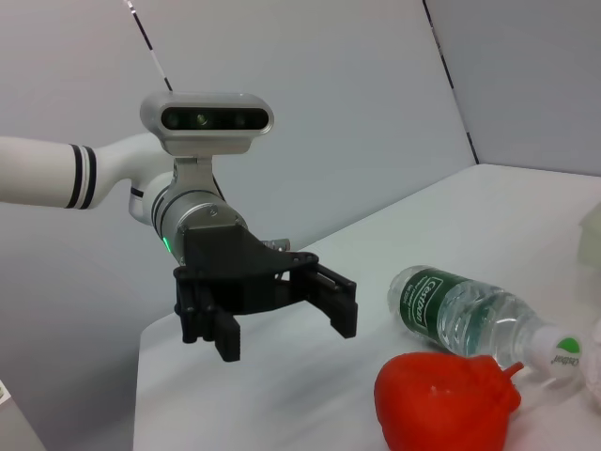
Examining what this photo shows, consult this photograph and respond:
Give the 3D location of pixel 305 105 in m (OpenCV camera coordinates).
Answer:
(-0.002, -0.181, 0.850)

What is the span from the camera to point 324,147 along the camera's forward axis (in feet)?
2.855

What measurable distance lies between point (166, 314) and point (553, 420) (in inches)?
24.26

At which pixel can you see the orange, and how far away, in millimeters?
(441, 401), 327 millimeters

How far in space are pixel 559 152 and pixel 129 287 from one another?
61.9 centimetres

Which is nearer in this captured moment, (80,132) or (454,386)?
(454,386)

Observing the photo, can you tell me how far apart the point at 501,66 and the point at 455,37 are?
101 millimetres

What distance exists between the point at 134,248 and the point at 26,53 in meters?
0.291

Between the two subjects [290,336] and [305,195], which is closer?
[290,336]

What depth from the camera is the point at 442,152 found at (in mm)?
923

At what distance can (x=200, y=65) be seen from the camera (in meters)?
0.799

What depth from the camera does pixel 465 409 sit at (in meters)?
0.324

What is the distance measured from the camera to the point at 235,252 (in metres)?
0.365

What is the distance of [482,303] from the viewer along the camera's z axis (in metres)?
0.414

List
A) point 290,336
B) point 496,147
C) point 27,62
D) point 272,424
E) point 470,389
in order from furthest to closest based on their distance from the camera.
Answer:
point 496,147, point 27,62, point 290,336, point 272,424, point 470,389

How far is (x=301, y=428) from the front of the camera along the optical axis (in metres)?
0.452

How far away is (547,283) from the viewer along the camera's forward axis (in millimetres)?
509

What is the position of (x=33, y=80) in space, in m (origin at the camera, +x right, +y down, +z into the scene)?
(-0.355, -0.190, 0.745)
